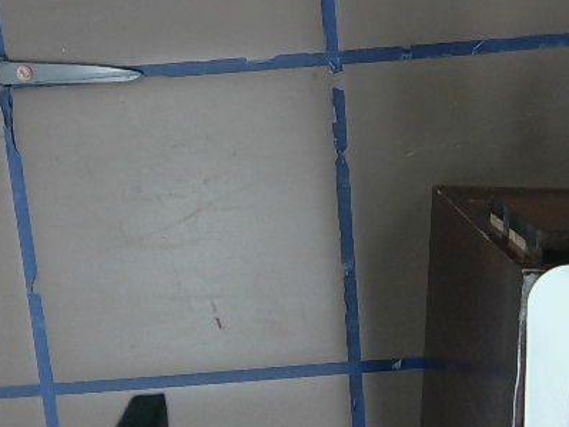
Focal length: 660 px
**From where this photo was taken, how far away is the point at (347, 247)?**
Around 50.3 cm.

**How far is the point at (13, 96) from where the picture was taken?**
Around 48.9 cm.

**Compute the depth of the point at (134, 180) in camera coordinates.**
Around 49.9 cm.

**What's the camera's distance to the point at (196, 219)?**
Around 50.4 cm.

